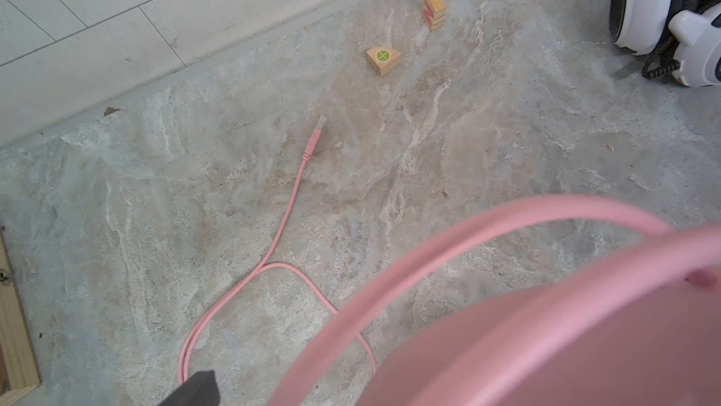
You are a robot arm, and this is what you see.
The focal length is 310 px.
> When the white headphones is dragged toward the photo's centre, which side of it leads, right or left?
left
> If the gripper visits the white headphones and then comes home, is the outward part of the trip rightward as seen from the wrist camera?
yes
